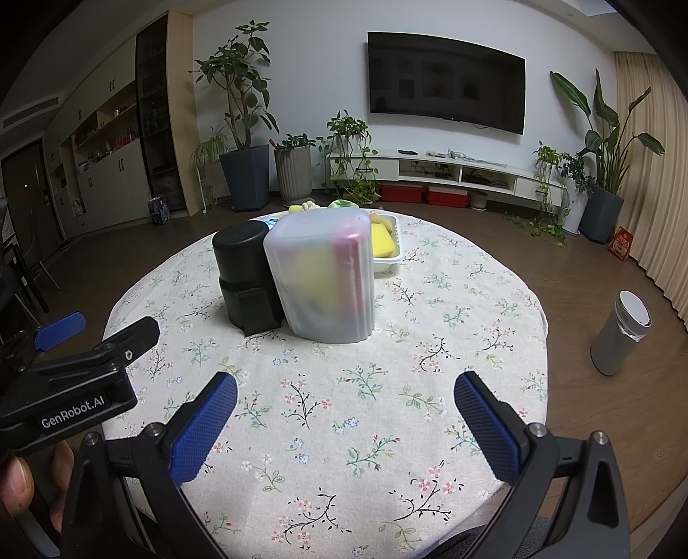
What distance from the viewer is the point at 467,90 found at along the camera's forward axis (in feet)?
4.778

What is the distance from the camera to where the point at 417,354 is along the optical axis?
10.86 inches

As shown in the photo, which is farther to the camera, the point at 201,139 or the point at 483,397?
the point at 201,139

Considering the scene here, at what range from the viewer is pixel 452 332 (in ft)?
0.979

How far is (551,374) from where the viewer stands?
729 millimetres

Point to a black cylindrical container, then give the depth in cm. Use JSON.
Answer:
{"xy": [245, 275], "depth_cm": 27.5}

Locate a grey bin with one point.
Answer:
[619,340]

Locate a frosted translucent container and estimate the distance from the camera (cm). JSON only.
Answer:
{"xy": [327, 275], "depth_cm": 24.5}

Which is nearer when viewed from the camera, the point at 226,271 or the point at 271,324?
the point at 226,271

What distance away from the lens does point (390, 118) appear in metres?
1.766

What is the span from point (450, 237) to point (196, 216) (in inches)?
94.88

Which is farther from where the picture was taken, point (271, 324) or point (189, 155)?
point (189, 155)

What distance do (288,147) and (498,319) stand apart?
1898mm

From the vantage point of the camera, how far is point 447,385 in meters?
0.240

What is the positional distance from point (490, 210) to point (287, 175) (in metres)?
1.739

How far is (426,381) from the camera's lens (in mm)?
247

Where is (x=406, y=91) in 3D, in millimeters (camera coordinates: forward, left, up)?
(1572, -490, 1648)

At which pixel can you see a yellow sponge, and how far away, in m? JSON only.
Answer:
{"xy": [381, 243], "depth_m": 0.409}

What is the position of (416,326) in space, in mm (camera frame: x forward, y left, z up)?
(310, -87, -33)

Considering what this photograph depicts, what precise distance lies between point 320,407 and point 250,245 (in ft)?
0.585

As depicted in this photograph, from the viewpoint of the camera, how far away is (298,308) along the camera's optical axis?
0.274 meters
